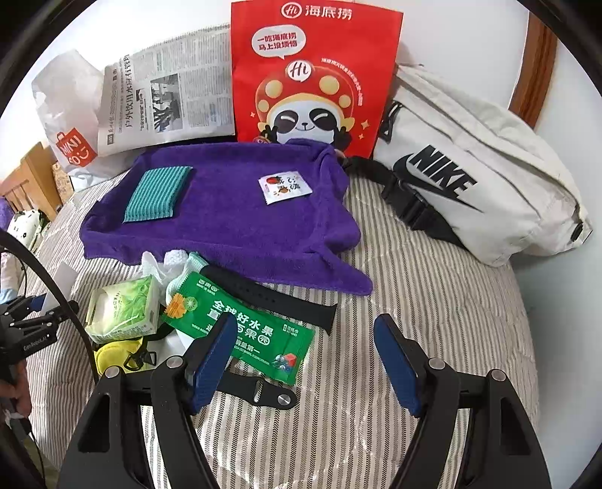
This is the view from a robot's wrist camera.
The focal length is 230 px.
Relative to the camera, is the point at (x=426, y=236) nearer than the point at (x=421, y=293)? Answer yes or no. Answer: no
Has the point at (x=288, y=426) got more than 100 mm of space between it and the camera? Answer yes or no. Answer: yes
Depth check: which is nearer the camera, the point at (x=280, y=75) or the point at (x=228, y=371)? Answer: the point at (x=228, y=371)
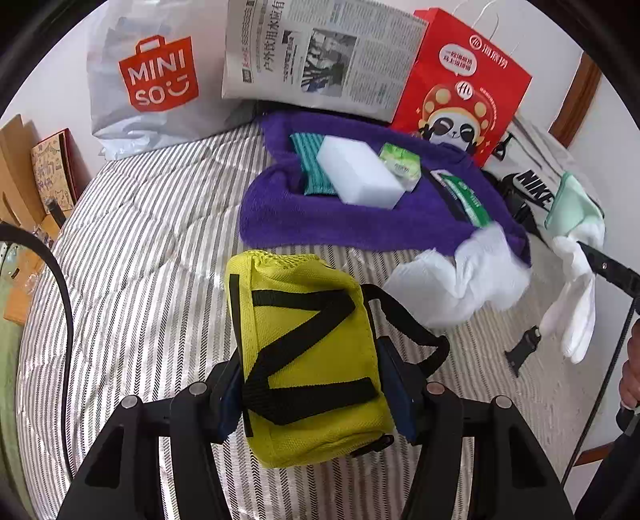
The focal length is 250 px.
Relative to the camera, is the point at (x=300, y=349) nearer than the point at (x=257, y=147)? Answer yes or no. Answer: yes
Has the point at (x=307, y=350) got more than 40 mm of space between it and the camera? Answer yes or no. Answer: yes
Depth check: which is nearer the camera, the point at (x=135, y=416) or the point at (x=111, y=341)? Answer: the point at (x=135, y=416)
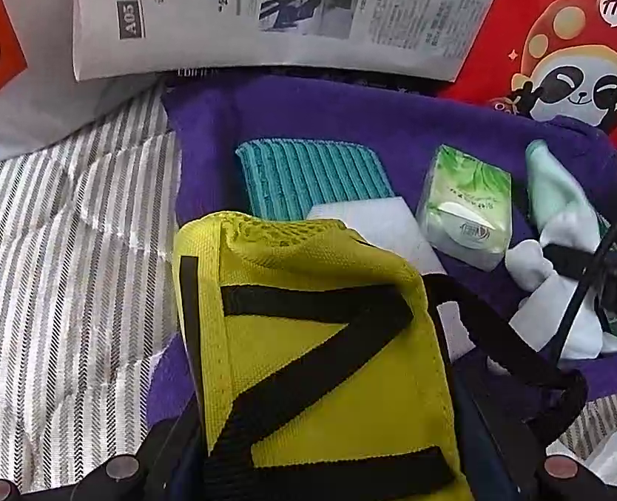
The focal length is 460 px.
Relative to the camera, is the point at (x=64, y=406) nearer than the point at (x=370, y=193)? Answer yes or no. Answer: yes
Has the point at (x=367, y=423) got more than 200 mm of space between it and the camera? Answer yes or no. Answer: no
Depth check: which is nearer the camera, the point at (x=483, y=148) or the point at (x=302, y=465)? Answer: the point at (x=302, y=465)
